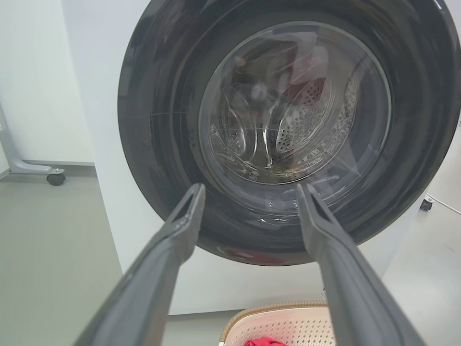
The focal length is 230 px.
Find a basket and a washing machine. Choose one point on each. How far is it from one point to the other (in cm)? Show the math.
Basket: pixel (294, 322), depth ≈ 48.0 cm
Washing machine: pixel (254, 96), depth ≈ 34.8 cm
Gap in the image plane ≈ 42.9 cm
Depth gap = 48.0 − 34.8 = 13.2 cm
Total distance = √(gap in the image plane² + depth gap²) = √(42.9² + 13.2²) = 44.9 cm
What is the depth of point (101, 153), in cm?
31.9
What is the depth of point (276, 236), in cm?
42.0
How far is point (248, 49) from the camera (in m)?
0.284
